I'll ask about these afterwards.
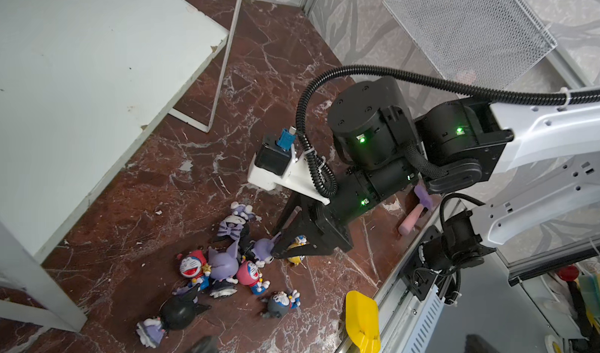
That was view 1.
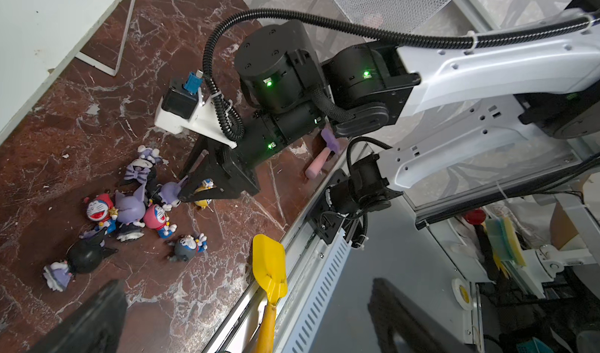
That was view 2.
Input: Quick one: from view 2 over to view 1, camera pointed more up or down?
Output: Up
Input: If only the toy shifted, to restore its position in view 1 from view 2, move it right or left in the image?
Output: Right
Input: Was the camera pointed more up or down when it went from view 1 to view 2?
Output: Down
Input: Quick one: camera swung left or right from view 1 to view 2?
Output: Right
